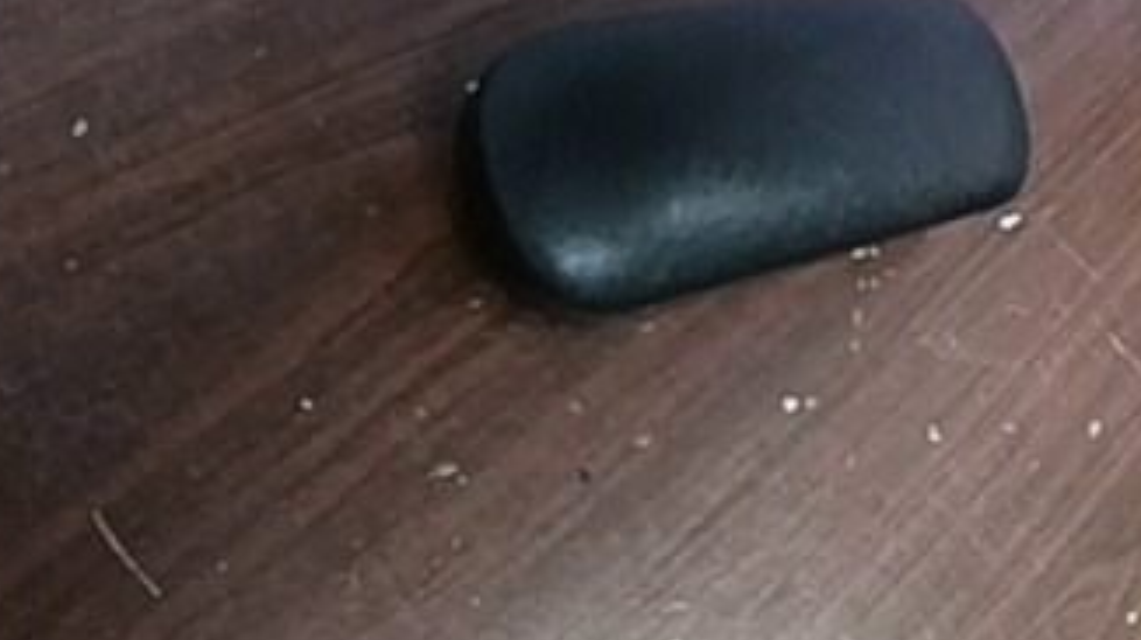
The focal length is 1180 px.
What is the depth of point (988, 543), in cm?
28.3
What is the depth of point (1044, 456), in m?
0.302
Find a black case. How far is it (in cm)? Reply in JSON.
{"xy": [645, 159], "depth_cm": 23.5}
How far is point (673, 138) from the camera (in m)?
0.239
